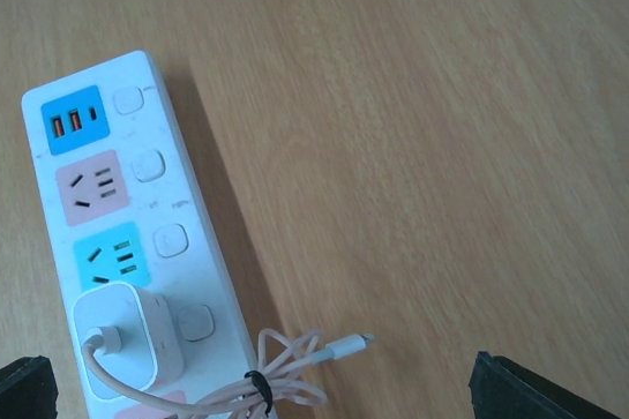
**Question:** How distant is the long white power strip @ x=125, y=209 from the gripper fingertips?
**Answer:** 0.153 metres from the fingertips.

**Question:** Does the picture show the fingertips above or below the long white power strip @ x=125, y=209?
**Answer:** The fingertips appear below the long white power strip @ x=125, y=209 in the picture.

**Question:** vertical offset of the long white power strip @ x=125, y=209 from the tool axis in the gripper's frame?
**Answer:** It's 0.022 metres down.

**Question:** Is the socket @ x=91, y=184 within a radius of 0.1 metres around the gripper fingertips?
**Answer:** nope

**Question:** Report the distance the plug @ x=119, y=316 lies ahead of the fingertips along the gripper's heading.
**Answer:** 0.066 metres forward.

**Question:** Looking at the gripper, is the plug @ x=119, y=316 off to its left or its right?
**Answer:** Left, that's it.

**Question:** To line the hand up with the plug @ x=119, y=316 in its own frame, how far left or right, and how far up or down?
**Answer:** It's 0.053 metres left and 0.034 metres down in the gripper's frame.

